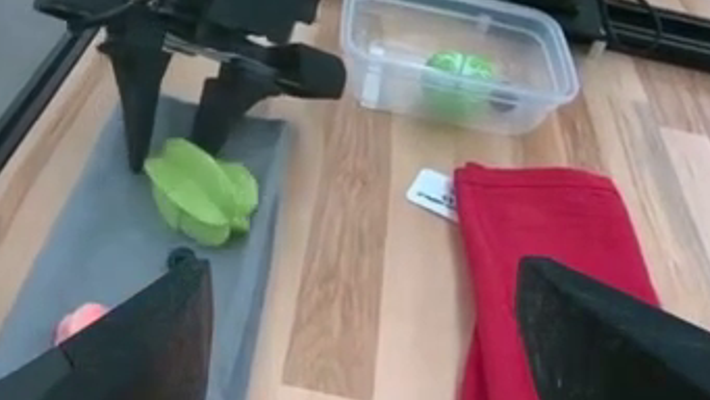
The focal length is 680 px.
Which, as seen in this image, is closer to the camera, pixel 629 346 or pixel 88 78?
pixel 629 346

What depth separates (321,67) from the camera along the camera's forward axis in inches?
16.14

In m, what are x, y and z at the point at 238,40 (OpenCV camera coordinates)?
(-0.067, -0.092, 0.380)

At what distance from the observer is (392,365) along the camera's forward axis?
1.166ft

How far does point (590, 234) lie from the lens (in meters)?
0.442

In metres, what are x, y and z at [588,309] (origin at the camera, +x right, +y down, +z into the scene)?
(0.029, 0.014, 0.088)

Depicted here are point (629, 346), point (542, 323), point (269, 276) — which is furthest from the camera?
point (269, 276)

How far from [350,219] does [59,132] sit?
0.193m

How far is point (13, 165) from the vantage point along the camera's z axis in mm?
388

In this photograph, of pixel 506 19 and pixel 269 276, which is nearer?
pixel 269 276

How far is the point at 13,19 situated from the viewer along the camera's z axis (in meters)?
1.835

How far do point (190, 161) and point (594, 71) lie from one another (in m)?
0.401

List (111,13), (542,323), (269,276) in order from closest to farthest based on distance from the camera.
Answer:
(542,323)
(111,13)
(269,276)

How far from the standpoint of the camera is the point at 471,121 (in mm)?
504

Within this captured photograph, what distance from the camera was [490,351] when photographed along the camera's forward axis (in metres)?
0.359

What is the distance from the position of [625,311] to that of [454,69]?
41.7 centimetres

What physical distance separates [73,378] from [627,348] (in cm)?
6.0

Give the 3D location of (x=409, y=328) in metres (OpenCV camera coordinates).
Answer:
(0.029, 0.069, 0.374)

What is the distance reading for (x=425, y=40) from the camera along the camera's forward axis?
0.574 meters

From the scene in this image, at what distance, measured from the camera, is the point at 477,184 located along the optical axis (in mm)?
451

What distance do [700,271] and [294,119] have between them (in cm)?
28.7

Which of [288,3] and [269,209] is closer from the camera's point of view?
[288,3]

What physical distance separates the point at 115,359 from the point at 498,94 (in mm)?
433
